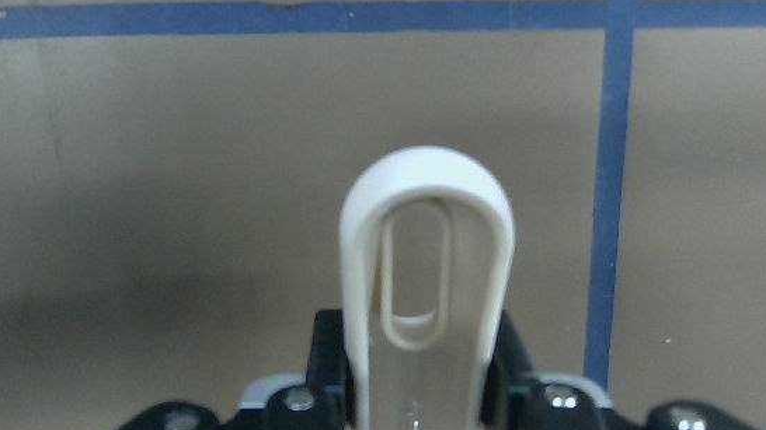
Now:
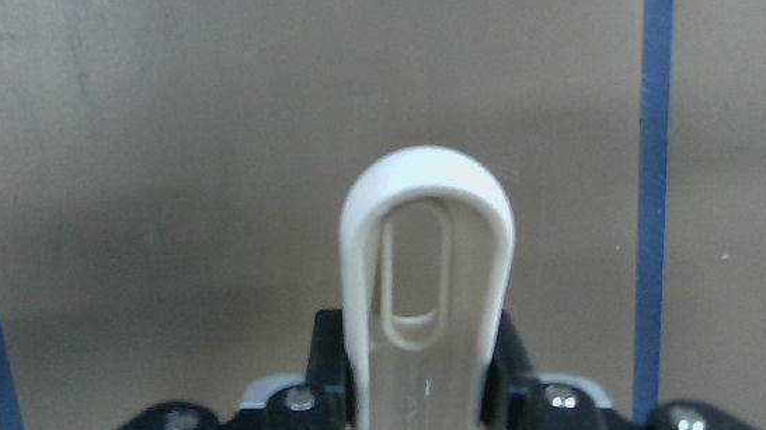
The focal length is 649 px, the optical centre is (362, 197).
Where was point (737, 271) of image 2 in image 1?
[676, 355]
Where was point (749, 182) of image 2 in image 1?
[691, 274]
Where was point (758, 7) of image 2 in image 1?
[707, 113]
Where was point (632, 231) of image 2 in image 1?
[579, 314]
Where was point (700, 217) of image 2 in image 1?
[644, 304]
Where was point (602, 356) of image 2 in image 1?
hidden
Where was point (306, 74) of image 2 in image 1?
[276, 153]
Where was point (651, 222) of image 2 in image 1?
[598, 306]
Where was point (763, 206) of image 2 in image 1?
[704, 296]
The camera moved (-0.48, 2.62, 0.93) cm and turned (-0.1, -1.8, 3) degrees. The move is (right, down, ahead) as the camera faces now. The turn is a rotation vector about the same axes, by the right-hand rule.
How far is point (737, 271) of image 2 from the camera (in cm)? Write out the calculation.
In image 1: (676, 355)
Lens distortion: small
Without the rotation = (676, 355) rotated by (0.1, 1.8, -3) degrees = (709, 339)
Shift in y = 339 − 271 = 68 px
Pixels from centre = 339 − 197 = 142 px
Depth = (focal length × move down − pixels from centre × move ahead) / shift = (649 × 2.62 − 142 × 0.93) / 68 = (1700.38 − 132.06) / 68 = 1568.32 / 68 = 23.1 cm
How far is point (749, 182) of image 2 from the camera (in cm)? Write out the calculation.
In image 1: (691, 274)
Lens distortion: small
Without the rotation = (691, 274) rotated by (0.1, 1.8, -3) degrees = (721, 256)
Shift in y = 256 − 182 = 74 px
Pixels from centre = 256 − 197 = 59 px
Depth = (focal length × move down − pixels from centre × move ahead) / shift = (649 × 2.62 − 59 × 0.93) / 74 = (1700.38 − 54.87) / 74 = 1645.51 / 74 = 22.2 cm
